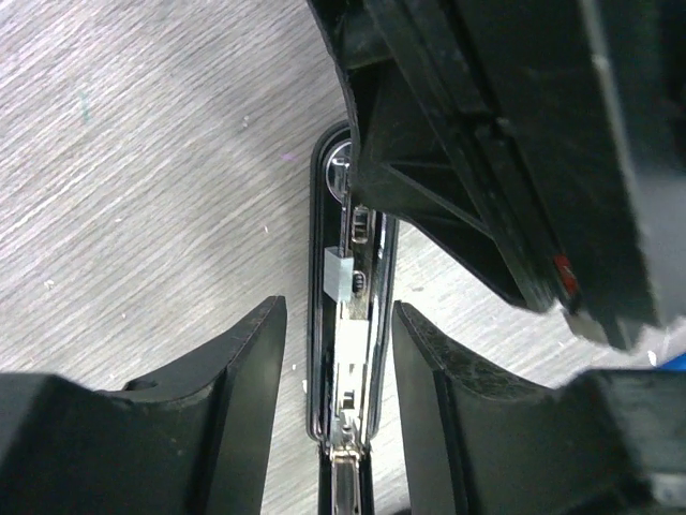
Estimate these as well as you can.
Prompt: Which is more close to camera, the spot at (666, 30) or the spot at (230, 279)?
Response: the spot at (666, 30)

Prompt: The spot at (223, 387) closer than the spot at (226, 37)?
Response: yep

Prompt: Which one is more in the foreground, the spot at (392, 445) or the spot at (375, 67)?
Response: the spot at (375, 67)

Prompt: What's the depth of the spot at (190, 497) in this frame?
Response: 63 mm

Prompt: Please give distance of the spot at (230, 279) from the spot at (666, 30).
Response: 184 mm

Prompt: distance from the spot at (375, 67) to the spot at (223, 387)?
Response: 65 mm

